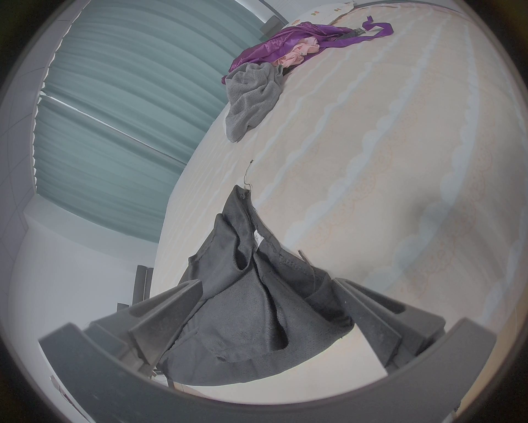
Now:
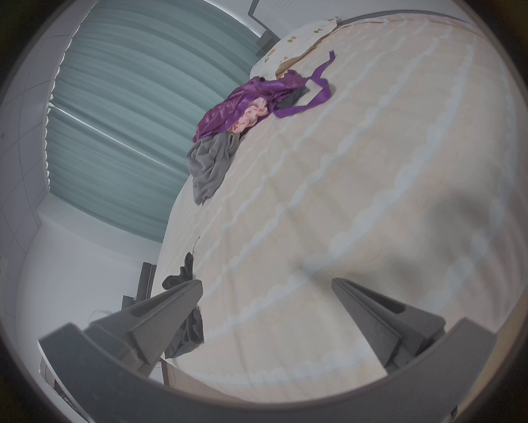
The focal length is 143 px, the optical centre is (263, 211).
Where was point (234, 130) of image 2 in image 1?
[280, 64]
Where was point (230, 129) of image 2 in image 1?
[275, 63]
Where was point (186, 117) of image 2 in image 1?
[189, 99]
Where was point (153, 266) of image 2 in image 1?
[149, 269]
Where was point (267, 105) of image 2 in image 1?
[318, 43]
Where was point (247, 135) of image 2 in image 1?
[293, 71]
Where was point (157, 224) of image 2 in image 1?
[153, 221]
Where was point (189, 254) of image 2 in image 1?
[237, 187]
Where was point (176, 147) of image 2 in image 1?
[176, 132]
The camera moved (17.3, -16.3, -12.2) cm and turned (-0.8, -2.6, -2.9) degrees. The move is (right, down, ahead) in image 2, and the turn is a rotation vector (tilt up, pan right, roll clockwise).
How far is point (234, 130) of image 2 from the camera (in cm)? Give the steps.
Match in image 1: (280, 64)
Lens distortion: too large to triangulate
Depth ~ 40.6 cm
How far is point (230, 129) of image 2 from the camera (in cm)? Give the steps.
Match in image 1: (275, 63)
Lens distortion: too large to triangulate
Depth ~ 40.0 cm
